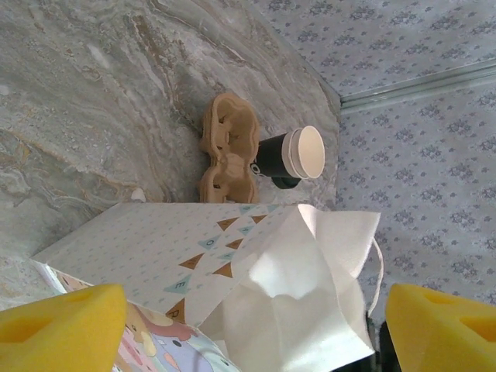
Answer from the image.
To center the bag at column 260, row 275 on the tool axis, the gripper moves 0.3 centimeters to the right and 4.0 centimeters down.
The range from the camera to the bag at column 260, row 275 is 16.1 centimeters.
